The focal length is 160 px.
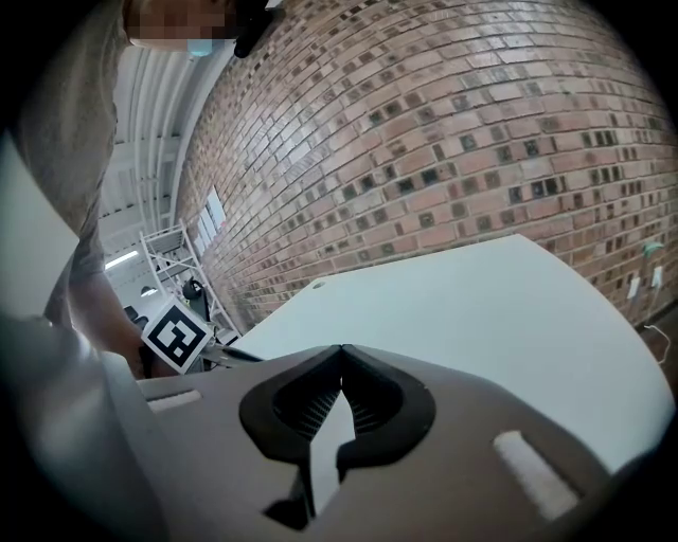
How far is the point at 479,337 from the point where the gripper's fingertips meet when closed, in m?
0.190

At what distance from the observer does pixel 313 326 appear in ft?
1.183

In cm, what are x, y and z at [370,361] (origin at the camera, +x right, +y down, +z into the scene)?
(1.6, 5.2, 8.0)

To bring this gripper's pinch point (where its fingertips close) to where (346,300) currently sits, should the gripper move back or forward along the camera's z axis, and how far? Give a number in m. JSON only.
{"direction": "forward", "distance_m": 0.316}

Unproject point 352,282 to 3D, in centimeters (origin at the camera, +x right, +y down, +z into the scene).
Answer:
(3.8, 5.0, 53.0)

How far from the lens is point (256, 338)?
0.404 m

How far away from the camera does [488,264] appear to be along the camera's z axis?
0.274 m

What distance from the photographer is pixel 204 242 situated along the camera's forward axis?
4.691 feet

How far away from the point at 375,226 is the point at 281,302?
2.715ft

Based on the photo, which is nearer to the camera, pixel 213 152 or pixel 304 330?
pixel 304 330

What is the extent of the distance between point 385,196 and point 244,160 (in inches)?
31.47

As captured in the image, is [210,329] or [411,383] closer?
[411,383]

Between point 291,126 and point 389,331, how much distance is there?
0.788 metres

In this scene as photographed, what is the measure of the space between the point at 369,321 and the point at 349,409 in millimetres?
167

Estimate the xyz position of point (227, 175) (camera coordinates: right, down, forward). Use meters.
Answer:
(-0.739, -0.600, 0.822)

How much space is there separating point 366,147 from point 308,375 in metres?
0.585

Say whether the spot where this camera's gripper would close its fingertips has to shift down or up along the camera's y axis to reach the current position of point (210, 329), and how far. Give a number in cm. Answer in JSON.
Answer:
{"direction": "down", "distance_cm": 2.0}

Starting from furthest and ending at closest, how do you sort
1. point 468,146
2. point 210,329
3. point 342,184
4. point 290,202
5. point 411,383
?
point 290,202, point 342,184, point 468,146, point 210,329, point 411,383

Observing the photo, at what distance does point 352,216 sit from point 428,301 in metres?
0.403

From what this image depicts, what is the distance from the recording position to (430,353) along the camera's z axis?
173 millimetres

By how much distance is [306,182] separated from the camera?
0.593 meters

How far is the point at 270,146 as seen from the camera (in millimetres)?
596

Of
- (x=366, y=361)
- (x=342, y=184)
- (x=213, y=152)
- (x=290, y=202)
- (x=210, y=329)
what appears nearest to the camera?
(x=366, y=361)

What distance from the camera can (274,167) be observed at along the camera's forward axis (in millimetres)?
634

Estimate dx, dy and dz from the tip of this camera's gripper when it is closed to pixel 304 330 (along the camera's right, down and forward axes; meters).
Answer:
(-0.079, 0.097, 0.249)

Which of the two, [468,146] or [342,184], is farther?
[342,184]

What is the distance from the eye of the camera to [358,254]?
61.7cm
